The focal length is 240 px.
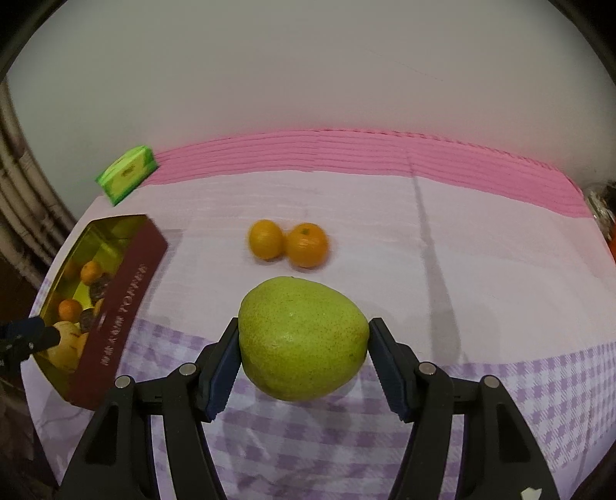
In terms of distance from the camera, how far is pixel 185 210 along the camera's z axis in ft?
0.971

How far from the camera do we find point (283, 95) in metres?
0.344

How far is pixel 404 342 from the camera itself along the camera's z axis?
0.167 meters

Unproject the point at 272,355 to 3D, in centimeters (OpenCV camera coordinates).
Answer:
(-1.4, 3.8, 8.9)

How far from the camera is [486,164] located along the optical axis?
0.296 m

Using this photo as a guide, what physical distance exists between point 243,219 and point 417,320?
21.3cm

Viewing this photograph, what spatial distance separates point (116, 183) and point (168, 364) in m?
0.386

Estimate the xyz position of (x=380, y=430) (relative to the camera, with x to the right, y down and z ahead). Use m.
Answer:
(0.052, 0.121, 0.130)

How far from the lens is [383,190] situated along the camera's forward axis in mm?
274

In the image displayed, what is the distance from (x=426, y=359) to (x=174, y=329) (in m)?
0.221

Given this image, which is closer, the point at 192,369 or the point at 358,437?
the point at 192,369

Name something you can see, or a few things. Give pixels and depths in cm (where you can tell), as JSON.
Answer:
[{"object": "green pear", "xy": [302, 337], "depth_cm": 9.0}, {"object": "checked cloth", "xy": [539, 397]}]

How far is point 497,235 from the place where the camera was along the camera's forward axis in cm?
21.5

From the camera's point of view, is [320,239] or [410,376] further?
[320,239]

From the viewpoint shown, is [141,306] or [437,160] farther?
[437,160]

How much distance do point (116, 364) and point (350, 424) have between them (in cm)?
22.8

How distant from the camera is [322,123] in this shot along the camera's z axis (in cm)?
38.2

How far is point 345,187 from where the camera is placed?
0.284 metres
